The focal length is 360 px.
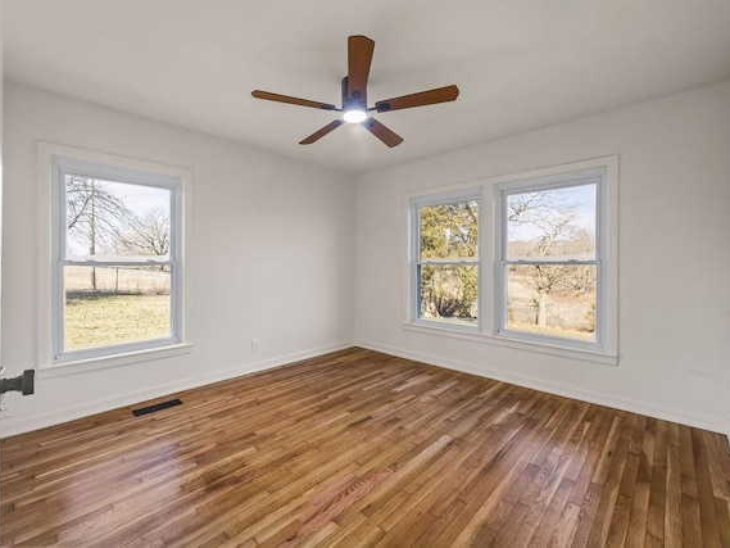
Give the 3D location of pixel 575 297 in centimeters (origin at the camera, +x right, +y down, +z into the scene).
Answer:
(201, 22, 347)

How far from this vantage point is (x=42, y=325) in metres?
2.64

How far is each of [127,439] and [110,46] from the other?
2608 millimetres

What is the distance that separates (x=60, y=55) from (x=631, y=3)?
3378 millimetres

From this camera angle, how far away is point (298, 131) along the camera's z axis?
11.5 feet

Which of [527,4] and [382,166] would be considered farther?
[382,166]

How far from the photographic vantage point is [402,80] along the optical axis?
2596 millimetres

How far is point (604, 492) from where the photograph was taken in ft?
6.61

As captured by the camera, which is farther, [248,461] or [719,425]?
[719,425]

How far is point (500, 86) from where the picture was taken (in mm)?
2712

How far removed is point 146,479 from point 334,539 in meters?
1.19

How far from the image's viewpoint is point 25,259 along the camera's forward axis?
258cm

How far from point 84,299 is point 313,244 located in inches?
98.8

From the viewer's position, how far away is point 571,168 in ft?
11.0

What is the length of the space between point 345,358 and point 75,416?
2.76 m

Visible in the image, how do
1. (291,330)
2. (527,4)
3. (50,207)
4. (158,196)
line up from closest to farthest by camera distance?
(527,4) → (50,207) → (158,196) → (291,330)

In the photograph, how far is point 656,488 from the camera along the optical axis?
2.05 m

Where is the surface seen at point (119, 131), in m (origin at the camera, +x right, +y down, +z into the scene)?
(-2.13, -1.24, 3.02)

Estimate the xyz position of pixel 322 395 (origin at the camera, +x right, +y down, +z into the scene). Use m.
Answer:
(-0.40, 1.14, 3.33)

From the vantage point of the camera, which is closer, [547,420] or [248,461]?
[248,461]

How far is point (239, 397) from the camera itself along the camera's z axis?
3.26m

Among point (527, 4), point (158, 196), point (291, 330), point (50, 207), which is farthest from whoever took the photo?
point (291, 330)

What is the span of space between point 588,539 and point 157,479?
227 centimetres
